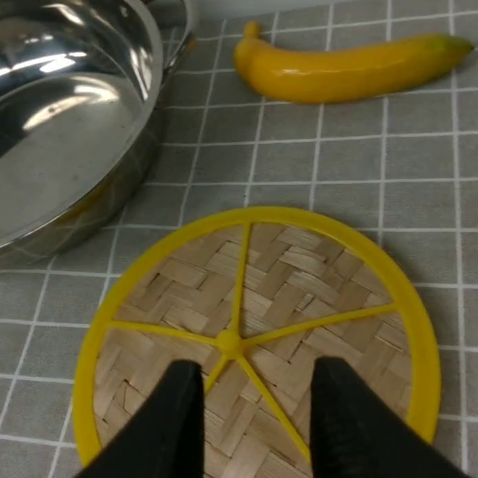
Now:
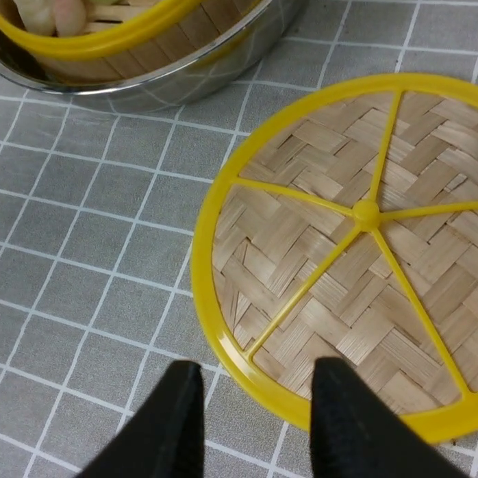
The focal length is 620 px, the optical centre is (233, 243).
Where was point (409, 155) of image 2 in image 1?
[263, 282]
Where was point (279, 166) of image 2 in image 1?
[149, 305]
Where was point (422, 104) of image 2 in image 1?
[268, 233]
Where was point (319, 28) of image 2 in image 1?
[173, 172]
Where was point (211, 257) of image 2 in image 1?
[93, 404]
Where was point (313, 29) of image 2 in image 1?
[169, 174]
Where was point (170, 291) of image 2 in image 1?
[55, 446]
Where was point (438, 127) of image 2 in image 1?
[284, 252]
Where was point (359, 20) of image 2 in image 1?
[208, 162]
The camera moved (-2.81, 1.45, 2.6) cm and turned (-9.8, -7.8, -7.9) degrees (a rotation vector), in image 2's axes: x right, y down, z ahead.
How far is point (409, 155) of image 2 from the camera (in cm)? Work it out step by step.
In image 1: (263, 282)
Lens distortion: small
Without the rotation = (263, 282) rotated by (9.8, 7.8, 7.9) degrees = (350, 185)
Shift in x = 350 − 409 = -59 px
Pixels from centre = 350 − 233 = 117 px
Depth = (focal length × move right − pixels from centre × move ahead) ÷ shift = (620 × (-2.81) − 117 × 2.6) ÷ (-59) = (-1742.2 − 304.2) ÷ (-59) = -2046.4 ÷ (-59) = 34.7 cm
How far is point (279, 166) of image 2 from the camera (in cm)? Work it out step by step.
In image 1: (149, 305)
Lens distortion: small
Without the rotation = (149, 305) rotated by (9.8, 7.8, 7.9) degrees = (234, 193)
Shift in x = 234 − 279 = -45 px
Pixels from centre = 234 − 233 = 1 px
Depth = (focal length × move right − pixels from centre × move ahead) ÷ shift = (620 × (-2.81) − 1 × 2.6) ÷ (-45) = (-1742.2 − 2.6) ÷ (-45) = -1744.8 ÷ (-45) = 38.8 cm
